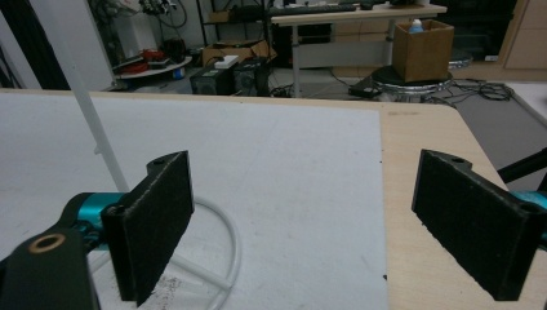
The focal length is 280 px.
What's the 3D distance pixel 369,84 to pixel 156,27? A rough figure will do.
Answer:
roughly 227 centimeters
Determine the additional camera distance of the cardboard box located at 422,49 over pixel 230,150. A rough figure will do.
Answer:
roughly 70 centimeters
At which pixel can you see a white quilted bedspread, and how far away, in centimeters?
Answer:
white quilted bedspread not found
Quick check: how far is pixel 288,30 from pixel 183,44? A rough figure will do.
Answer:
roughly 112 centimeters
